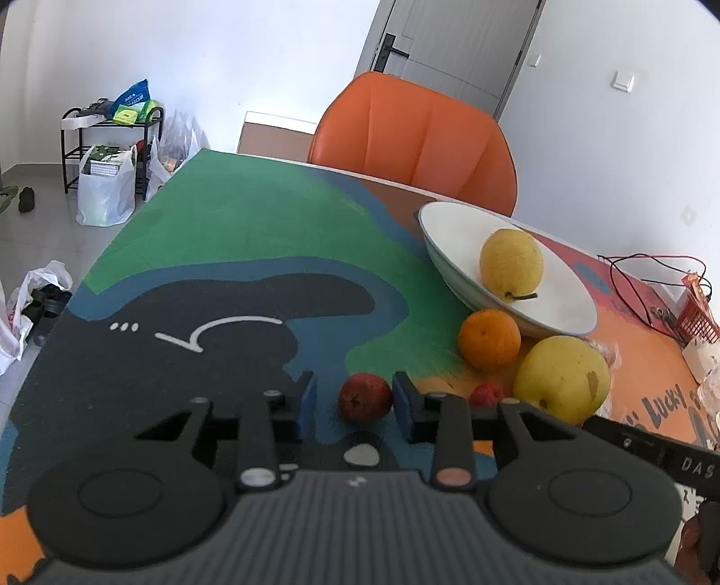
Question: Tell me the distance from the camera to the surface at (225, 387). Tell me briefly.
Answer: 15 cm from the camera.

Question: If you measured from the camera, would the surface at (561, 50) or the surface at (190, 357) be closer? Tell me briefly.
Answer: I'd say the surface at (190, 357).

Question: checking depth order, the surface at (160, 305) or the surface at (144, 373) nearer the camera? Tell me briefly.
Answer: Closer: the surface at (144, 373)

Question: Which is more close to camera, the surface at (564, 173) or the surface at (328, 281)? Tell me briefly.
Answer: The surface at (328, 281) is nearer the lens.

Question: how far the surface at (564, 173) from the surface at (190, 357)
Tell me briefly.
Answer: I get 152 cm.

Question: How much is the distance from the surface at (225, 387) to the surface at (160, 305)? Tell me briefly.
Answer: It's about 7 cm.

